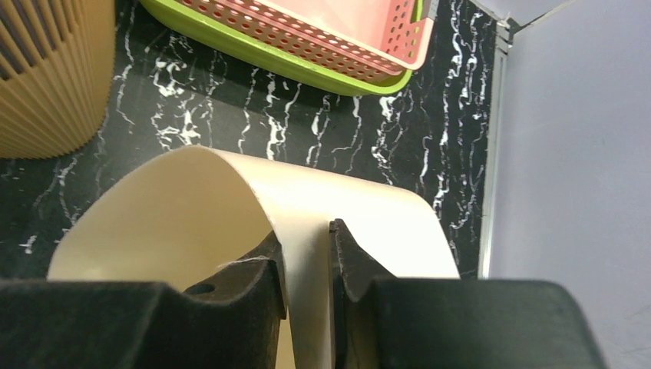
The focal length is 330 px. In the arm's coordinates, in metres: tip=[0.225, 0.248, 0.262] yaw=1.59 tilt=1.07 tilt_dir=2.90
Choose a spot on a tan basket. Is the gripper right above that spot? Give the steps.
Tan basket: pixel (57, 32)
Where the gripper would land: (308, 227)
Error right in the picture ≈ -0.109 m
Error up in the picture ≈ 0.091 m
Picture right, in the arm's axes = (cos(yaw), sin(yaw)) = (cos(1.59), sin(1.59)) = (-0.019, 1.000)
Picture up, in the arm's axes = (-sin(yaw), cos(yaw)) = (-1.000, -0.019)
Move = error right × picture right + error up × picture up = -0.109 × (-0.019, 1.000) + 0.091 × (-1.000, -0.019) = (-0.089, -0.111) m
New position = tip + move = (0.225, 0.248) + (-0.089, -0.111) = (0.136, 0.137) m
Length of the move = √((-0.089)² + (-0.111)²) = 0.142 m
Lined up (within 0.02 m)? 0.142 ≥ 0.02, so no
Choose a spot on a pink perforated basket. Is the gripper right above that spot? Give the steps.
Pink perforated basket: pixel (362, 31)
Where the gripper would land: (308, 227)
Error right in the picture ≈ 0.161 m
Error up in the picture ≈ 0.261 m
Picture right, in the arm's axes = (cos(yaw), sin(yaw)) = (cos(1.59), sin(1.59)) = (-0.019, 1.000)
Picture up, in the arm's axes = (-sin(yaw), cos(yaw)) = (-1.000, -0.019)
Move = error right × picture right + error up × picture up = 0.161 × (-0.019, 1.000) + 0.261 × (-1.000, -0.019) = (-0.264, 0.156) m
New position = tip + move = (0.225, 0.248) + (-0.264, 0.156) = (-0.039, 0.404) m
Length of the move = √((-0.264)² + 0.156²) = 0.307 m
Lined up (within 0.02 m)? 0.307 ≥ 0.02, so no
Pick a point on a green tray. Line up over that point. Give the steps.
Green tray: pixel (190, 23)
Where the gripper would land: (308, 227)
Error right in the picture ≈ -0.047 m
Error up in the picture ≈ 0.205 m
Picture right, in the arm's axes = (cos(yaw), sin(yaw)) = (cos(1.59), sin(1.59)) = (-0.019, 1.000)
Picture up, in the arm's axes = (-sin(yaw), cos(yaw)) = (-1.000, -0.019)
Move = error right × picture right + error up × picture up = -0.047 × (-0.019, 1.000) + 0.205 × (-1.000, -0.019) = (-0.204, -0.051) m
New position = tip + move = (0.225, 0.248) + (-0.204, -0.051) = (0.021, 0.197) m
Length of the move = √((-0.204)² + (-0.051)²) = 0.210 m
Lined up before moving (within 0.02 m)? 0.210 ≥ 0.02, so no
